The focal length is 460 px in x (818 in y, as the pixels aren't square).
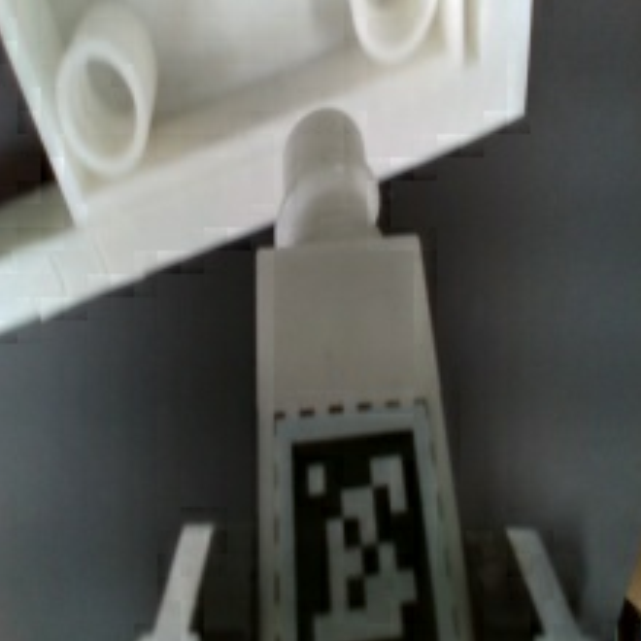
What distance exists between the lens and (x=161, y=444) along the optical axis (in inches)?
11.29

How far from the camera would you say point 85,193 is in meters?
0.191

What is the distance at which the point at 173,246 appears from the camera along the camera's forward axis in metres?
0.203

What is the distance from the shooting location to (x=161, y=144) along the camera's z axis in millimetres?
197

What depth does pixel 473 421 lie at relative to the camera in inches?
12.22

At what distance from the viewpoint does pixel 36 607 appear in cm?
33.2

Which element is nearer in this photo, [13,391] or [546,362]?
[13,391]

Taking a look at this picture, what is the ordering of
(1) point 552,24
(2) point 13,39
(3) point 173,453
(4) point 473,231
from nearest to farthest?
(2) point 13,39 < (1) point 552,24 < (4) point 473,231 < (3) point 173,453

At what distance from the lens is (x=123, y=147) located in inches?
7.39

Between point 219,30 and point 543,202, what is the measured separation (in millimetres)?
175

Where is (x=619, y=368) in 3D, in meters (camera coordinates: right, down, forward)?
(0.199, 0.018, 0.306)

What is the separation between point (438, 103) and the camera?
0.621 ft

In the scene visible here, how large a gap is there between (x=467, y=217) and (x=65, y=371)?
22.6 centimetres

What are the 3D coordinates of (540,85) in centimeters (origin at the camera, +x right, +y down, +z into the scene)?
(10.7, -6.4, 22.3)

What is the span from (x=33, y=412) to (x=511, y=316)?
0.281 meters

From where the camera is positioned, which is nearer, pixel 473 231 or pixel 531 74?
pixel 531 74

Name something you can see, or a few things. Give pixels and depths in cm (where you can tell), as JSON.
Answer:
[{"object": "corner socket", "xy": [106, 106], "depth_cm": 19.1}, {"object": "leg", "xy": [345, 345]}, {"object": "tabletop", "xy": [243, 141], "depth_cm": 18.8}]

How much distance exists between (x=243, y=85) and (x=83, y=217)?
0.075 metres
